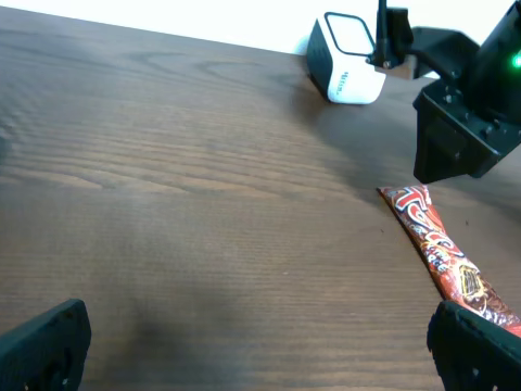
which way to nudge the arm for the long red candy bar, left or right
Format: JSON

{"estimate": "right"}

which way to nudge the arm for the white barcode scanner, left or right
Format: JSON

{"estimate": "right"}

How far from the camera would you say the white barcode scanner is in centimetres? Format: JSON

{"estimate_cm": 47.7}

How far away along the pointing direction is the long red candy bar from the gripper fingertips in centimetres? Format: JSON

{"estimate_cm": 16.1}

